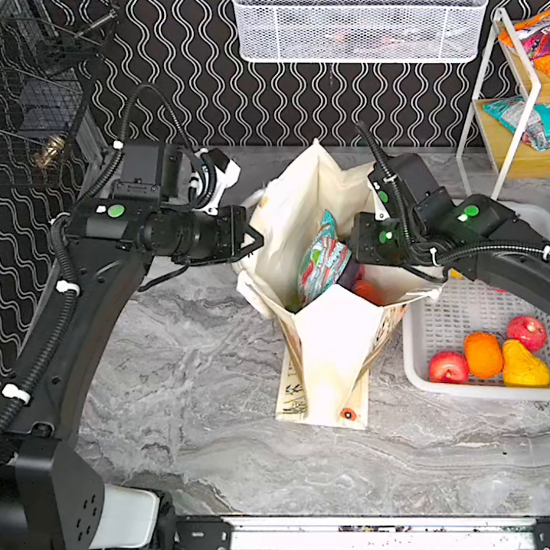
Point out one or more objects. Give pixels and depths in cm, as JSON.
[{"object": "orange crinkled fruit", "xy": [484, 349], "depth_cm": 88.2}, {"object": "yellow pear", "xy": [522, 368], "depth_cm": 86.0}]
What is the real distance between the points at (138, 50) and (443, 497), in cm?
93.0
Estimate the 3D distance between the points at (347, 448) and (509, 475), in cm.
23.8
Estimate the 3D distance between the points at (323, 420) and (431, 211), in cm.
40.7
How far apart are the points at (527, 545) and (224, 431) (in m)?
0.454
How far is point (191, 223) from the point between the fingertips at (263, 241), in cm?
14.3
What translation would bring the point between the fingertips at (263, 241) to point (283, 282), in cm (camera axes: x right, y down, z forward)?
1.5, 7.2, 13.1
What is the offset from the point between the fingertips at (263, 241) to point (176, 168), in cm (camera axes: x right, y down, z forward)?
-8.0, -9.0, -13.8
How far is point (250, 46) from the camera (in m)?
0.925
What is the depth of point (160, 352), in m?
0.944
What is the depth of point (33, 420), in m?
0.418
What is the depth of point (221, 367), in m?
0.927
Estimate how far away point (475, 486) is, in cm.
81.8
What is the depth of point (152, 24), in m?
1.049
